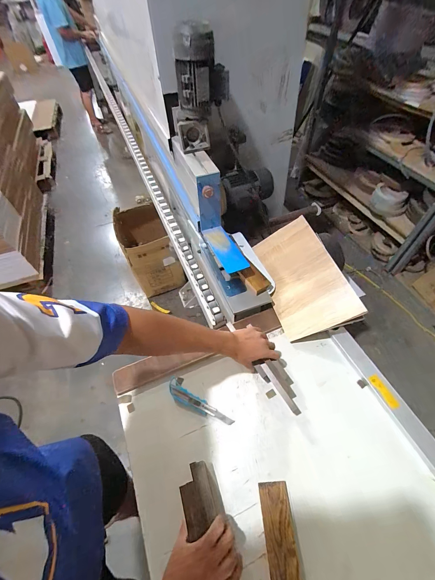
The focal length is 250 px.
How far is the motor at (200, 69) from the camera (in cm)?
73.6
